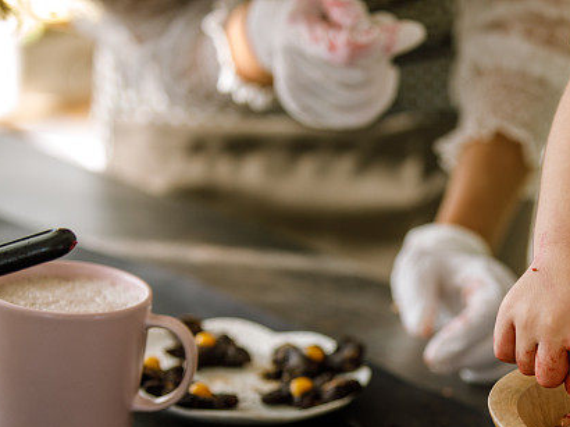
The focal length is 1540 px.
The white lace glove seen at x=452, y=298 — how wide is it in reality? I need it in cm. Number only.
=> 8.7
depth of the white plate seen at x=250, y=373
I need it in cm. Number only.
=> 94.4
